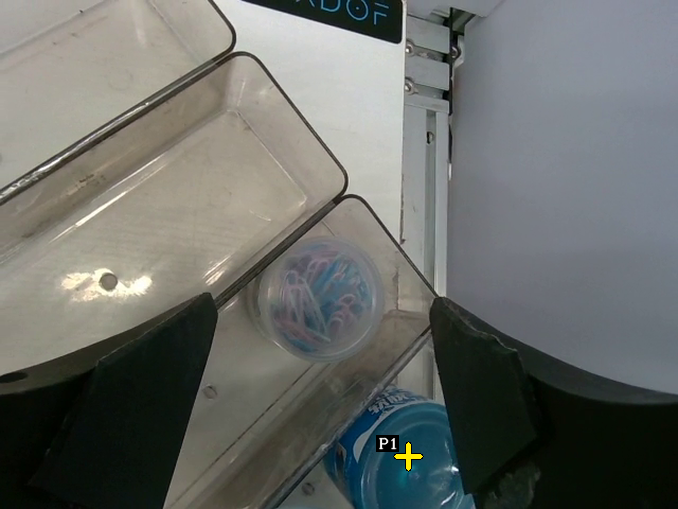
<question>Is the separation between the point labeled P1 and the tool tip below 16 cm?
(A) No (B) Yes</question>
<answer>B</answer>
